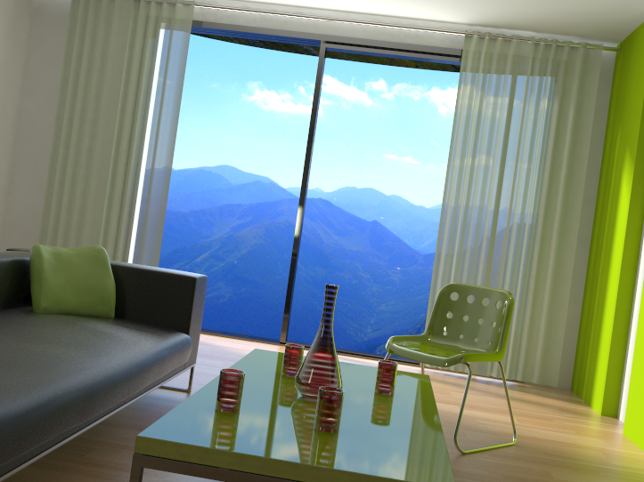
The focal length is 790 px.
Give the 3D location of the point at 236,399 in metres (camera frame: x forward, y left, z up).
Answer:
(2.38, 0.26, -0.48)

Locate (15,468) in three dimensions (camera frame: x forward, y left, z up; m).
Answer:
(2.19, 0.85, -0.63)

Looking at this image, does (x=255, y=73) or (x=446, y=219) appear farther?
(x=255, y=73)

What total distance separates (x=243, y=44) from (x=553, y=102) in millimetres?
7274

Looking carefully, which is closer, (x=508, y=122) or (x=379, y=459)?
(x=379, y=459)

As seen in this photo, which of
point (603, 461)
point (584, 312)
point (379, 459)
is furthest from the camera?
point (584, 312)

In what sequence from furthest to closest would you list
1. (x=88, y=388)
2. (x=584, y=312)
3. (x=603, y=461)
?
1. (x=584, y=312)
2. (x=603, y=461)
3. (x=88, y=388)

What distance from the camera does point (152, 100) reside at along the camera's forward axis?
20.3 feet

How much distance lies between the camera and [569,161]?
5882 mm

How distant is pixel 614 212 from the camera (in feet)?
17.9

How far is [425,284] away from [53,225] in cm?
707

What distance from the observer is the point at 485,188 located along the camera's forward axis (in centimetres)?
597

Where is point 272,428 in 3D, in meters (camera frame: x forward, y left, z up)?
(2.26, 0.14, -0.53)

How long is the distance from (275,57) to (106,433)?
9.86 meters

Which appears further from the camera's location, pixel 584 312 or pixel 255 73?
pixel 255 73

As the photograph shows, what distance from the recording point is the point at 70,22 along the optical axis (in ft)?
20.6

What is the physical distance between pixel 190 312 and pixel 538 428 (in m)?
2.06

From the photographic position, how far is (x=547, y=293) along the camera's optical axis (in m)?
5.90

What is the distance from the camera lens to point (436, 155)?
40.1 feet

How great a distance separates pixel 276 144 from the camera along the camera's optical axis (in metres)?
12.4

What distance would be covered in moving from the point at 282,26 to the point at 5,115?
7.61 ft

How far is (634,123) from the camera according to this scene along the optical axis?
5244 mm

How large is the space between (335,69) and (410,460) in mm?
10774
